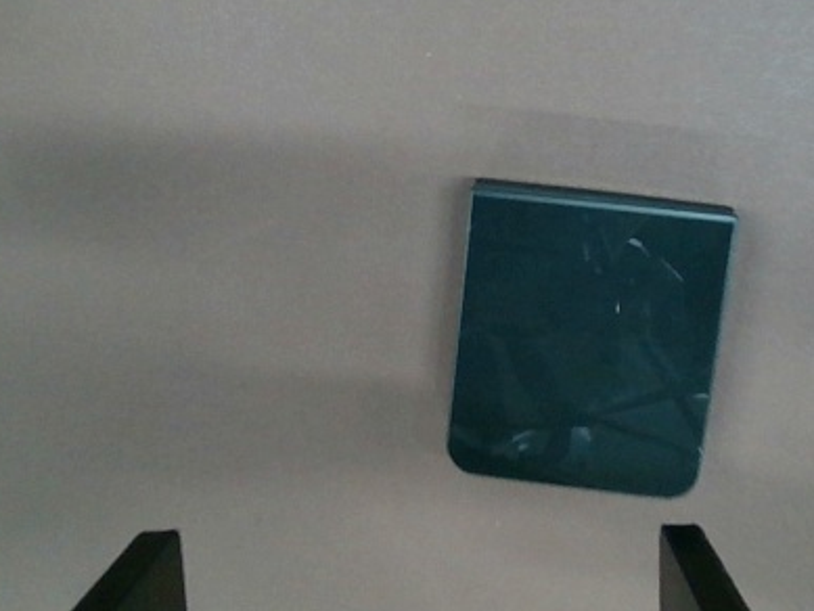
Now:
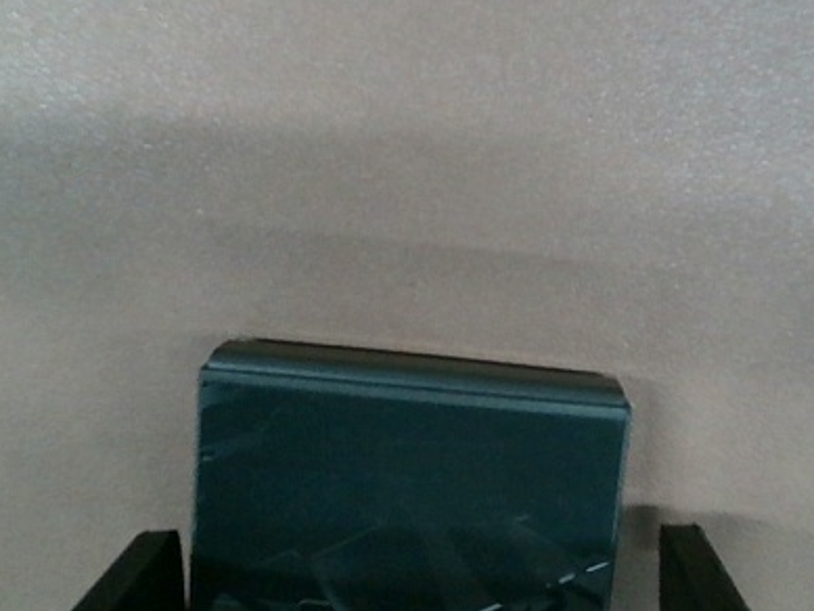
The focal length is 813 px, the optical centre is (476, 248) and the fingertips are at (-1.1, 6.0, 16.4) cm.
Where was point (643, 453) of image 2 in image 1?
[742, 254]
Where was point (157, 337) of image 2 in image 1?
[426, 180]
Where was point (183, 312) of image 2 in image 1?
[443, 162]
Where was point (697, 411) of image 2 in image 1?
[779, 228]
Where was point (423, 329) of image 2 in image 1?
[600, 174]
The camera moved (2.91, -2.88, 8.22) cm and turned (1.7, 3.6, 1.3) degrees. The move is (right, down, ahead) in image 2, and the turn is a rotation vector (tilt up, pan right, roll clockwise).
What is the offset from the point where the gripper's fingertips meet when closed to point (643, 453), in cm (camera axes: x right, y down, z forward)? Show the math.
In image 1: (742, 254)
Lens distortion: small
Without the rotation = (742, 254) rotated by (-1.7, -3.6, -1.3) degrees = (687, 272)
Parallax in y = 272 - 453 = -181 px
Pixels from centre = 272 - 248 = 24 px
Depth = (focal length * move down - pixels from centre * move ahead) / parallax = (813 * (-2.88) - 24 * 8.22) / (-181) = (-2341.44 - 197.28) / (-181) = -2538.72 / (-181) = 14.0 cm
Right of the camera = (x - centre x) * depth / focal length = (643 - 476) * 14.0 / 813 = 2.9 cm
Down from the camera = (y - centre y) * depth / focal length = (453 - 248) * 14.0 / 813 = 3.5 cm
From the fingertips = (right, down, depth) - fingertips = (2.9, 3.5, 14.0) - (-1.1, 6.0, 16.4) = (4.0, -2.5, -2.4) cm
Between the fingers? no
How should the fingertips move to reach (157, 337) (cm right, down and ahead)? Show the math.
In image 1: (426, 180)
Lens distortion: small
Without the rotation = (426, 180) rotated by (-1.7, -3.6, -1.3) degrees = (373, 206)
Parallax in x = 373 - 157 = 216 px
Pixels from centre = 373 - 476 = -103 px
Depth = (focal length * move right - pixels from centre * move ahead) / parallax = (813 * 2.91 - (-103) * 8.22) / 216 = (2365.83 - (-846.66)) / 216 = 3212.49 / 216 = 14.9 cm
Right of the camera = (x - centre x) * depth / focal length = (157 - 476) * 14.9 / 813 = -5.8 cm
Down from the camera = (y - centre y) * depth / focal length = (337 - 248) * 14.9 / 813 = 1.6 cm
From the fingertips = (right, down, depth) - fingertips = (-5.8, 1.6, 14.9) - (-1.1, 6.0, 16.4) = (-4.7, -4.4, -1.5) cm
Between the fingers? no
